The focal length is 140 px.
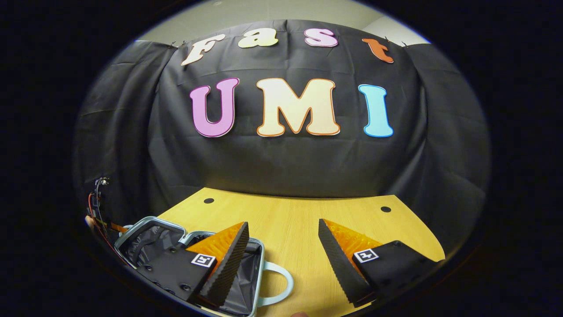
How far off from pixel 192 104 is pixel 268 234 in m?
0.760

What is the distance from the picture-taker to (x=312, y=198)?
2.177ft

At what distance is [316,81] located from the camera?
1.742 ft

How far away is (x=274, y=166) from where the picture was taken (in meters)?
0.634

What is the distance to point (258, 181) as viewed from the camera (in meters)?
0.659

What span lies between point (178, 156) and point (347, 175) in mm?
920

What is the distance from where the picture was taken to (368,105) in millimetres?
529

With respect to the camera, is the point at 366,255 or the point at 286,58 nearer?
the point at 366,255

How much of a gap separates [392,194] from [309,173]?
558 mm

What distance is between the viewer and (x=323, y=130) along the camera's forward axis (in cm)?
58.0

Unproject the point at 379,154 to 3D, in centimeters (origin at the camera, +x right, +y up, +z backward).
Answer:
(48.6, 4.6, -57.6)

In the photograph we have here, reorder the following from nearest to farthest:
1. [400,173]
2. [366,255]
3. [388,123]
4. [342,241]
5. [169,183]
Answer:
[366,255] → [342,241] → [388,123] → [400,173] → [169,183]

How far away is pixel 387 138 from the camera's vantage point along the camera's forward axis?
0.551m

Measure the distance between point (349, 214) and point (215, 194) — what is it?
2.149ft

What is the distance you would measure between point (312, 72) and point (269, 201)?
0.721m

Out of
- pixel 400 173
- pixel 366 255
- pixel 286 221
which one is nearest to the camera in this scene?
pixel 366 255

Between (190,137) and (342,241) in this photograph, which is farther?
(190,137)

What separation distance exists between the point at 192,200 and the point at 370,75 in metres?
1.186

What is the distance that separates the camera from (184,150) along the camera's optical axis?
63.6cm

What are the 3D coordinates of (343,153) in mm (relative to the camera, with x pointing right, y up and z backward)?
(281, 47, -596)

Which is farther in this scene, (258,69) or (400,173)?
(400,173)

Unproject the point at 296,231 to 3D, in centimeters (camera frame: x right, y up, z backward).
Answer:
(5.0, -26.4, -41.6)

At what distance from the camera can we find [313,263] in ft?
0.905
